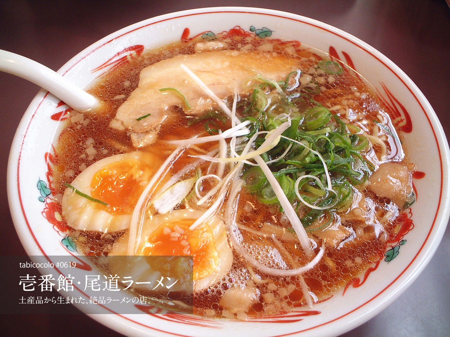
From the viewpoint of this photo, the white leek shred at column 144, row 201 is 17 centimeters away.
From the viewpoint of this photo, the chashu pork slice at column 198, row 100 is 20 centimeters away.
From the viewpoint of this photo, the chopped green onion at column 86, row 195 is 16 centimeters away.
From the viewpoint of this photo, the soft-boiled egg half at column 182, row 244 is 15 centimeters away.
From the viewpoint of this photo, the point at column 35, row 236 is 14 centimeters away.
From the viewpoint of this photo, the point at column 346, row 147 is 17 centimeters away.
